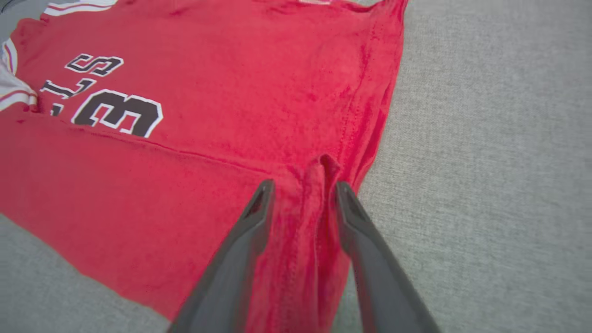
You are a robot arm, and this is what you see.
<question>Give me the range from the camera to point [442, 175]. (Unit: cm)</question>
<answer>~12 centimeters.</answer>
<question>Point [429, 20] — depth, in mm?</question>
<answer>~171 millimeters.</answer>
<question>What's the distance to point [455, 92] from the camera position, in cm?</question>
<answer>~14 centimeters.</answer>
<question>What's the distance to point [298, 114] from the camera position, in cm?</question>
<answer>~14 centimeters.</answer>
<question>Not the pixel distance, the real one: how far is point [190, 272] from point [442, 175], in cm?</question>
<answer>~14 centimeters.</answer>
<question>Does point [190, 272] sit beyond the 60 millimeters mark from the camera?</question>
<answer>Yes.</answer>
